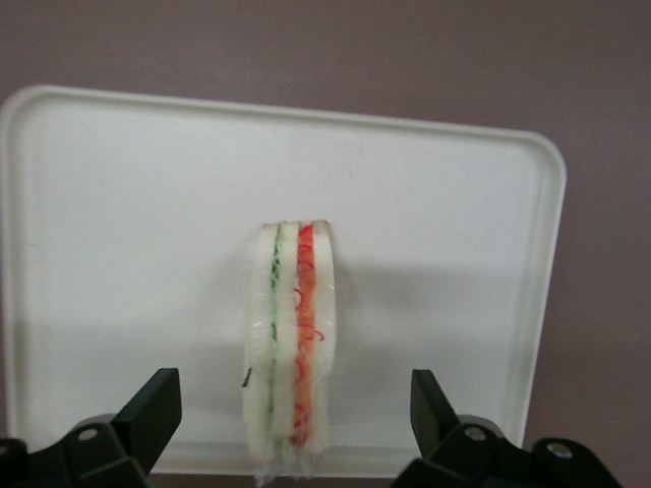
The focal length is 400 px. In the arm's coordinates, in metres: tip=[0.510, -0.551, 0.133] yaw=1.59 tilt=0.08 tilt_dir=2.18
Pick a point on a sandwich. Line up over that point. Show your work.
Sandwich: at (290, 351)
Where the gripper would land: (299, 320)
Gap right in the image: about -0.005 m
Gap up in the image: about -0.017 m
Image right, in the arm's axes = (cos(yaw), sin(yaw)) = (cos(1.59), sin(1.59)) = (-0.019, 1.000)
Image up, in the arm's axes = (-sin(yaw), cos(yaw)) = (-1.000, -0.019)
Move = gap right * image right + gap up * image up = -0.005 * (-0.019, 1.000) + (-0.017) * (-1.000, -0.019) = (0.017, -0.005) m
New position = tip + move = (0.510, -0.551) + (0.017, -0.005) = (0.527, -0.556) m
Length of the move = sqrt(0.017^2 + (-0.005)^2) = 0.018 m
Lined up already (within 0.02 m)? 0.018 < 0.02, so yes
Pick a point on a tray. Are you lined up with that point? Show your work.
Tray: at (121, 225)
Where the gripper would land: (299, 320)
Gap right in the image: about -0.121 m
Gap up in the image: about 0.056 m
Image right, in the arm's axes = (cos(yaw), sin(yaw)) = (cos(1.59), sin(1.59)) = (-0.019, 1.000)
Image up, in the arm's axes = (-sin(yaw), cos(yaw)) = (-1.000, -0.019)
Move = gap right * image right + gap up * image up = -0.121 * (-0.019, 1.000) + 0.056 * (-1.000, -0.019) = (-0.054, -0.122) m
New position = tip + move = (0.510, -0.551) + (-0.054, -0.122) = (0.456, -0.673) m
Length of the move = sqrt((-0.054)^2 + (-0.122)^2) = 0.133 m
Lined up (within 0.02 m)? 0.133 >= 0.02, so no
